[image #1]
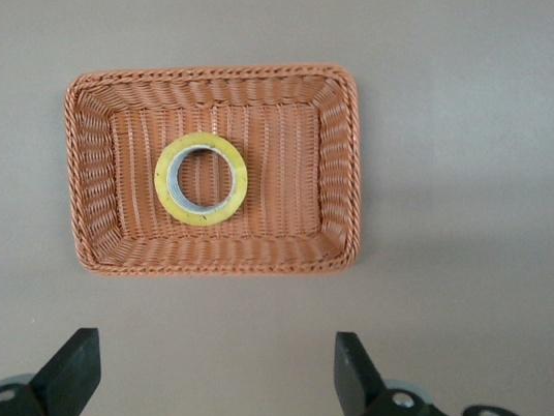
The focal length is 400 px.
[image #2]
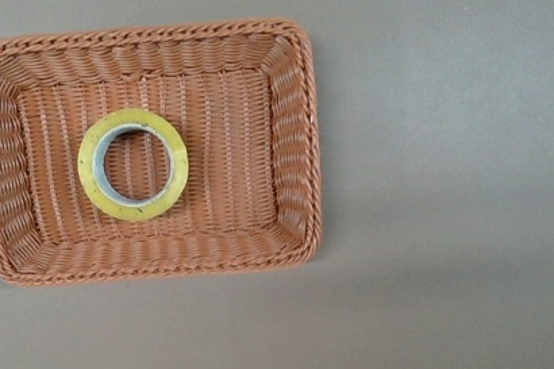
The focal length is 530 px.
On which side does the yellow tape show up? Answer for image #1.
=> left
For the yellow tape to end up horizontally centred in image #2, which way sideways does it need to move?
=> right
